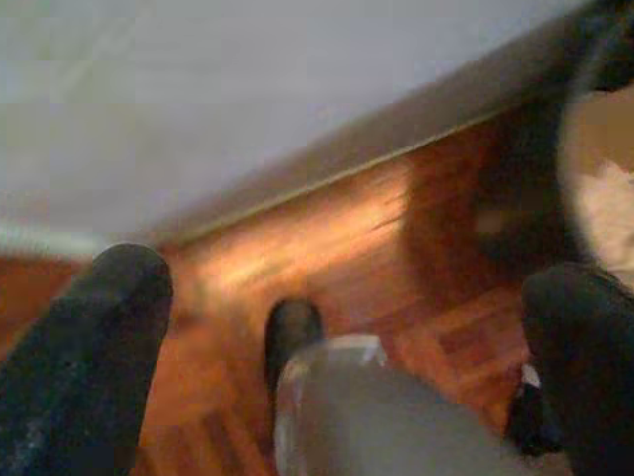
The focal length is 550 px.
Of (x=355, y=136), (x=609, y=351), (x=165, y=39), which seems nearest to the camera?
(x=609, y=351)

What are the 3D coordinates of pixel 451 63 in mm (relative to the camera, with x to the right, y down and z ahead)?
(104, -136, 425)

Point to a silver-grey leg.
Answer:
[414, 469]

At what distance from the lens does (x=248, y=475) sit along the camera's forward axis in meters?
0.622

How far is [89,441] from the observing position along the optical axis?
64mm

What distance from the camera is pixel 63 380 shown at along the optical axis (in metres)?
0.061

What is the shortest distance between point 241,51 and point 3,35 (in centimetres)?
10.9

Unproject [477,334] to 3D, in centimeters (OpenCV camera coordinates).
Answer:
(19.1, 11.5, 64.4)

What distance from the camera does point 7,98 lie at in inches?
8.46

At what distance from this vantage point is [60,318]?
7.0cm

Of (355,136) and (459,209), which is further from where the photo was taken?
(459,209)

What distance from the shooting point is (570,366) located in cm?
8.5

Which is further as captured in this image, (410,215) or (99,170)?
(410,215)

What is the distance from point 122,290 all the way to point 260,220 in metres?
0.568

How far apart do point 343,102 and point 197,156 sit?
115 mm

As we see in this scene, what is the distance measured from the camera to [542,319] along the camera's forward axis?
0.309ft

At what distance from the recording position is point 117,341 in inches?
2.84

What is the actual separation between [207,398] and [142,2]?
0.517 meters
